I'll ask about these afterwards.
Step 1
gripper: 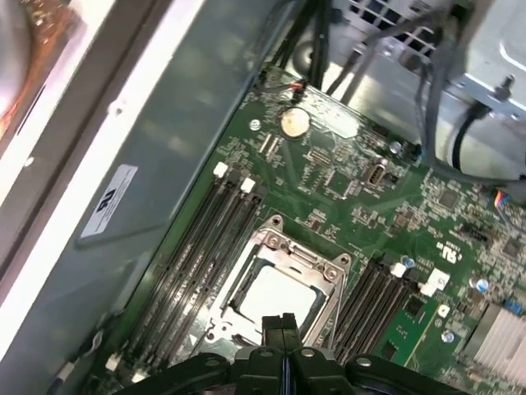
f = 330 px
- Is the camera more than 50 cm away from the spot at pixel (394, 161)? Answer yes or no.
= No.
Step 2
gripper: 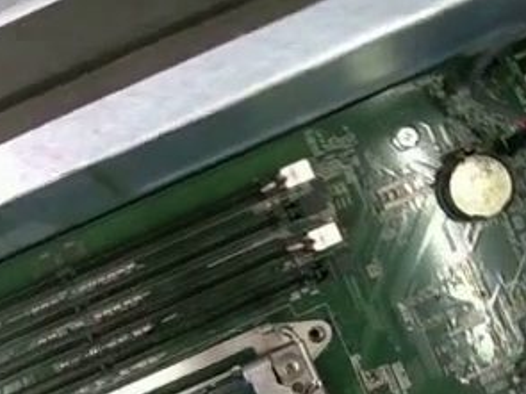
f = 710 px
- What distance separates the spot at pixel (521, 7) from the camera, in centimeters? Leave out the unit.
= 21.4
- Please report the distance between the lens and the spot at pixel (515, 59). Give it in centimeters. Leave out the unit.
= 26.1
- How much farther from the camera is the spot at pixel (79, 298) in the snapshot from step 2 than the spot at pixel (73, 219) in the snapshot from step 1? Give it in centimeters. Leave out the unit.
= 13.9
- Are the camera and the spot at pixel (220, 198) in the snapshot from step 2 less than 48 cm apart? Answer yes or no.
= Yes.
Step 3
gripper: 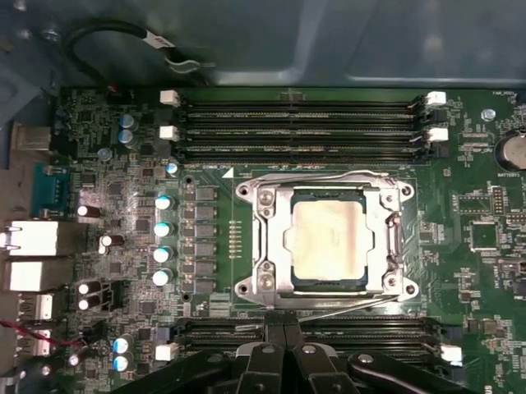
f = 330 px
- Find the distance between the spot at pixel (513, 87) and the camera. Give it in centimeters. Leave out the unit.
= 19.5
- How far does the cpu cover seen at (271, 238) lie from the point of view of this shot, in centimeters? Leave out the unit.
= 18.0
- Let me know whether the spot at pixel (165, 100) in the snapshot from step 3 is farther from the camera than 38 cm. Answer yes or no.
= No.
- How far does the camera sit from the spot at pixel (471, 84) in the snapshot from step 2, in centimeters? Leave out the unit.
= 24.0
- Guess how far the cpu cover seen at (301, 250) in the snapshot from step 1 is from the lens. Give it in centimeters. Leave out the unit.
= 22.5
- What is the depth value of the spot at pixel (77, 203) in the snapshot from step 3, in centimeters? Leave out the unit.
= 18.7
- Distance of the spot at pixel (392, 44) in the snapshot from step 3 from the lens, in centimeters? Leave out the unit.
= 15.4
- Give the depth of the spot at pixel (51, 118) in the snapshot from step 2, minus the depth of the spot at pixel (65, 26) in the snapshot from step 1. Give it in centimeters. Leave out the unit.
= -16.7
